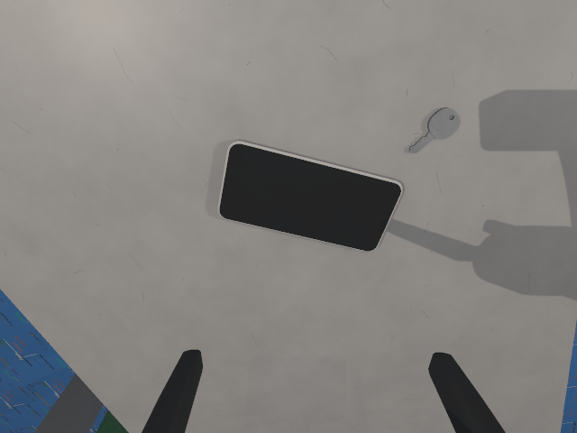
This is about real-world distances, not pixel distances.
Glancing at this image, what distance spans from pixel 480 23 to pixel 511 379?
1.348ft

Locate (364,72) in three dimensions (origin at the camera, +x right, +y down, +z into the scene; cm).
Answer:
(5.9, -11.1, 23.9)

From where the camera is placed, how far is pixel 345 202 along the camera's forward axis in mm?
279

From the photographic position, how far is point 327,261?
0.317 metres

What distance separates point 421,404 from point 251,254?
322mm

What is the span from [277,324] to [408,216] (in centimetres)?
18.8

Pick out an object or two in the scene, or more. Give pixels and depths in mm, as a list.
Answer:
- phone (306, 197): 277 mm
- key (438, 127): 254 mm

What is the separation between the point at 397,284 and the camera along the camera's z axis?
329 millimetres

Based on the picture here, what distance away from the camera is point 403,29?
0.226 metres

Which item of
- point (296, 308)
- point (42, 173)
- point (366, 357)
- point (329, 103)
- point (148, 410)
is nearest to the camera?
point (329, 103)

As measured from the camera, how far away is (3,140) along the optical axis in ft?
0.876

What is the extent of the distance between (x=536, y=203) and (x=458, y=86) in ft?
0.453

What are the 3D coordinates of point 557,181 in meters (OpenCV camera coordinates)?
(0.239, -0.031, 0.276)

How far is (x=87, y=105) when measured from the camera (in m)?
0.253

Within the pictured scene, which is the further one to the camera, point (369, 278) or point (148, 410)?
point (148, 410)

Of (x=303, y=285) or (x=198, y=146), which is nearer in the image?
(x=198, y=146)

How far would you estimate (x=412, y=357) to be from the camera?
378mm

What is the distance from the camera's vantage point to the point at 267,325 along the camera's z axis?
1.175 ft
